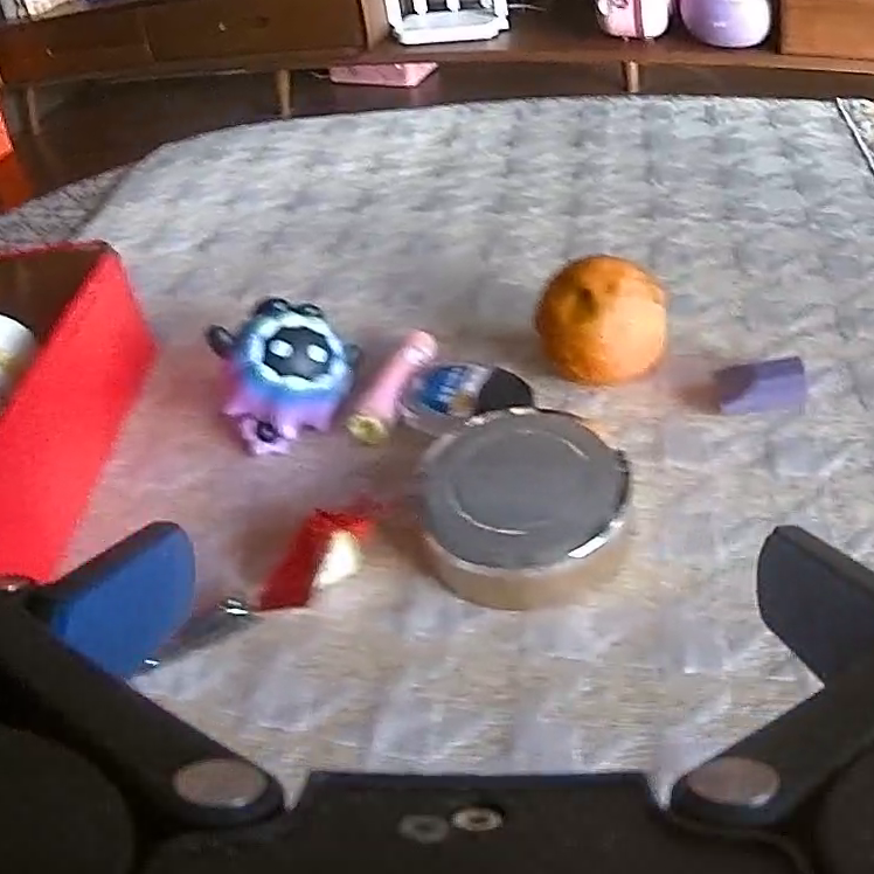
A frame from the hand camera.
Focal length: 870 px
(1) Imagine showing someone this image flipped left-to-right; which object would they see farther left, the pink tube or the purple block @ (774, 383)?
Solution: the purple block
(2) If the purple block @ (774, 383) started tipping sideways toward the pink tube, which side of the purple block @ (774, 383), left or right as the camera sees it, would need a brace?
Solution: left
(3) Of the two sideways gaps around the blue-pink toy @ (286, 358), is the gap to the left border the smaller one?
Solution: yes
